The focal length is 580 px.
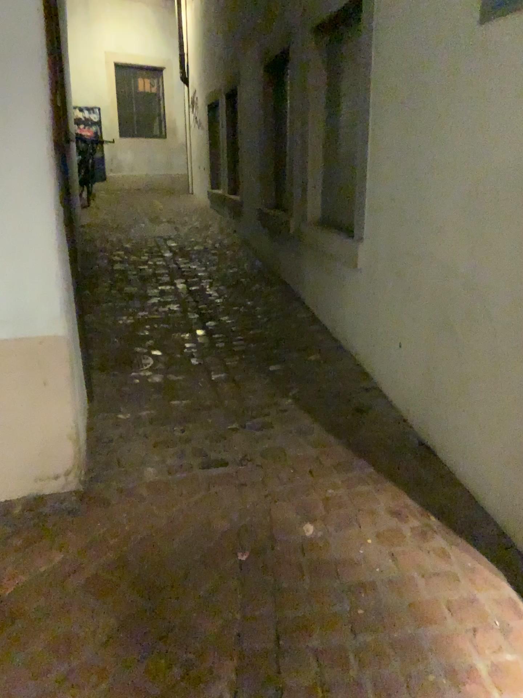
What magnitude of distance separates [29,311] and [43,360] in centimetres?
17

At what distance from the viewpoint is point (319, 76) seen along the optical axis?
140 inches

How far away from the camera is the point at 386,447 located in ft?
7.85

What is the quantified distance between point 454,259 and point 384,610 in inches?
46.9

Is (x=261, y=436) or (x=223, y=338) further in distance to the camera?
(x=223, y=338)

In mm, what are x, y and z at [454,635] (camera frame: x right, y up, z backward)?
(509, -769, -1518)

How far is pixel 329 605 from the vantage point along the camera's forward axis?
5.34ft

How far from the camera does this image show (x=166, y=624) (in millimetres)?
1553

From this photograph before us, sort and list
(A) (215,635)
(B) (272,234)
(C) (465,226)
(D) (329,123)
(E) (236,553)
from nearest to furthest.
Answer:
(A) (215,635)
(E) (236,553)
(C) (465,226)
(D) (329,123)
(B) (272,234)

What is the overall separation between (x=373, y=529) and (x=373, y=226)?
1.50 m

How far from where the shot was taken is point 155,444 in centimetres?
240

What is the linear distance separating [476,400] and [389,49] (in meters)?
1.54

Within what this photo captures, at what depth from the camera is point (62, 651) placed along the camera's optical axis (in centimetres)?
145

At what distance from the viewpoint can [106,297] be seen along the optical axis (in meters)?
4.28

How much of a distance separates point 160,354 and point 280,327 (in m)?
0.83

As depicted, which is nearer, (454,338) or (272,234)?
(454,338)

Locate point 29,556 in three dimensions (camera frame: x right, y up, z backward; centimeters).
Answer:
(-69, -64, -174)

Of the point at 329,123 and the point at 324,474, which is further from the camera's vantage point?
the point at 329,123

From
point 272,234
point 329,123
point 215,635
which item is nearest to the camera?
point 215,635

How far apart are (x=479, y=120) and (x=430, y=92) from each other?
38 cm

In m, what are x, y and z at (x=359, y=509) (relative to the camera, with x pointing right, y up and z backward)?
(0.34, -0.59, -2.02)

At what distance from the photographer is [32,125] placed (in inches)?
70.0

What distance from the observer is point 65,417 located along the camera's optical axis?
2010 millimetres
